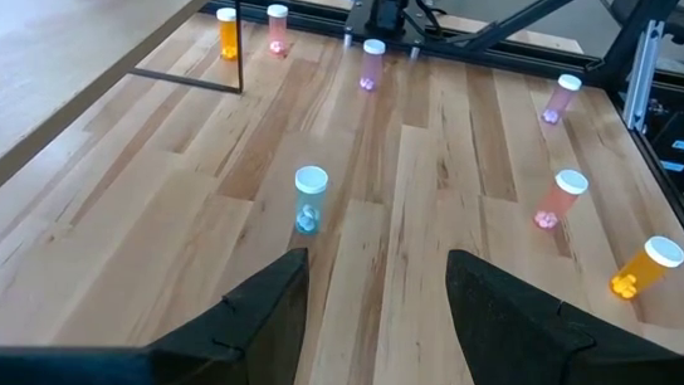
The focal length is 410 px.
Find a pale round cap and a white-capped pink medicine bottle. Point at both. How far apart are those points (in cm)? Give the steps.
Pale round cap: at (663, 249), depth ≈ 32.5 cm
White-capped pink medicine bottle: at (372, 45), depth ≈ 51.8 cm
Offset in the image plane ≈ 32.5 cm
Depth offset = 51.8 − 32.5 = 19.3 cm
Straight-line distance = √(offset in the image plane² + depth offset²) = √(32.5² + 19.3²) = 37.8 cm
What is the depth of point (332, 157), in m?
0.447
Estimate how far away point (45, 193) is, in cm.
36.4
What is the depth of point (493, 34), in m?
0.619
